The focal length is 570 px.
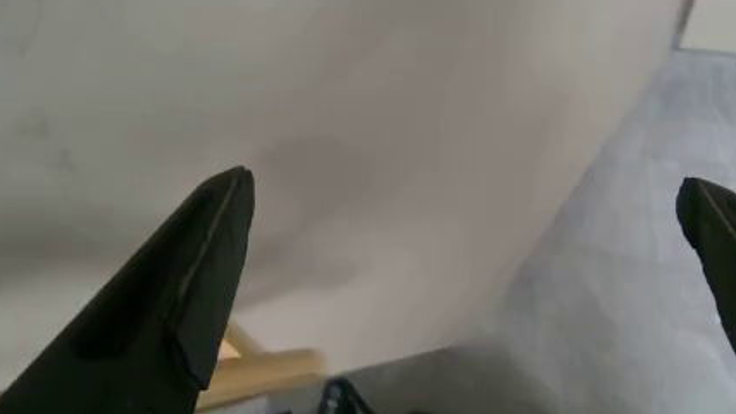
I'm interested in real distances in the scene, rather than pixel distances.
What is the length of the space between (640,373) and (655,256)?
0.453 feet

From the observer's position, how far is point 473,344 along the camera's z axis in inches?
27.85

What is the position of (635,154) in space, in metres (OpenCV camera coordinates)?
(0.329, -0.065, 0.660)

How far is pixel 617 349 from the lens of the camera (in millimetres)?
634

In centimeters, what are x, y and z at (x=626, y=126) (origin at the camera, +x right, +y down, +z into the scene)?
(32.8, -10.2, 68.1)

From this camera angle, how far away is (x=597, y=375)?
2.094ft

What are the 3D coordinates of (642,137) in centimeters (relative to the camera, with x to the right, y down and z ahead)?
(33.8, -8.6, 65.9)

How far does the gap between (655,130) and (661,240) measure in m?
0.136

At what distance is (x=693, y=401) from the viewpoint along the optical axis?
0.593m

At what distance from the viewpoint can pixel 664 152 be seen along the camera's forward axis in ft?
2.121

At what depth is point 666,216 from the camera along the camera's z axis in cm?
63.8

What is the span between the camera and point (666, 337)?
0.615 metres

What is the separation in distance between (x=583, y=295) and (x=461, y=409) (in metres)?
0.209

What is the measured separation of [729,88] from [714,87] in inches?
0.68

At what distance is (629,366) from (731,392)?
0.358 ft

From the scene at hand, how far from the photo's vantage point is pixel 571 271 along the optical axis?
0.670m

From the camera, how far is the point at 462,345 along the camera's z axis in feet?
2.341
